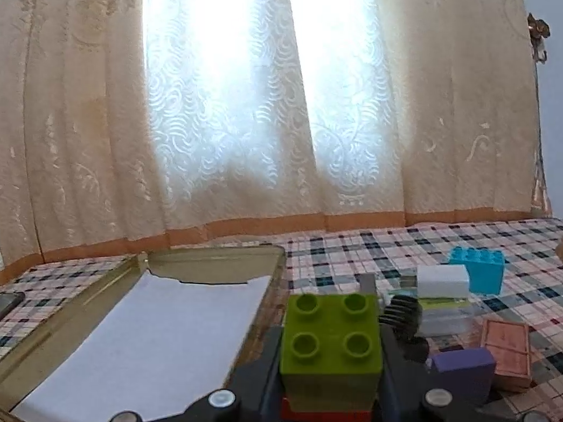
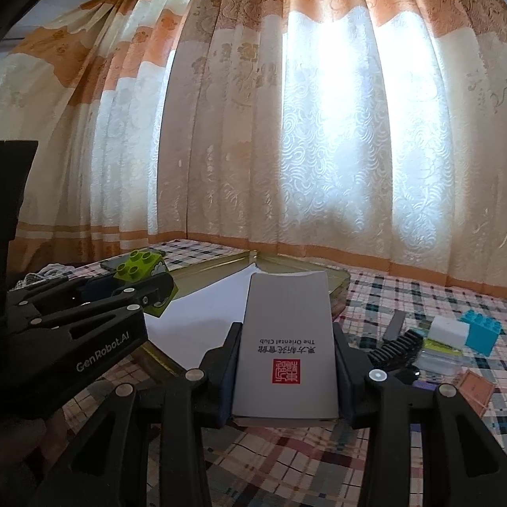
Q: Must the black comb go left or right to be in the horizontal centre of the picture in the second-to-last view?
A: left
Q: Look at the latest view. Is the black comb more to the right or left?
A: right
